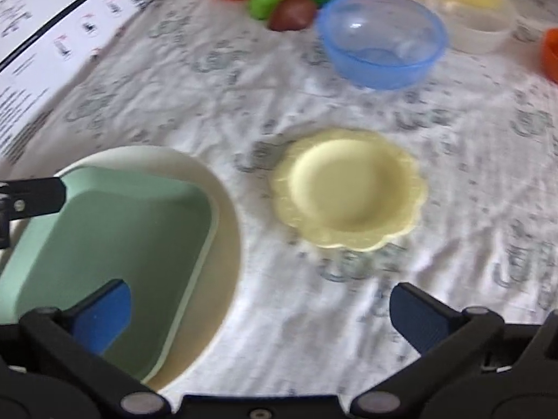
Laying a cloth over one half of the frame, left or right, which half leaves the part of the green plate @ column 114, row 242 uncovered?
[A] left
[B] right

B

Counting pixel columns from the left edge, does the green plate @ column 114, row 242 come after the middle column?
[A] yes
[B] no

B

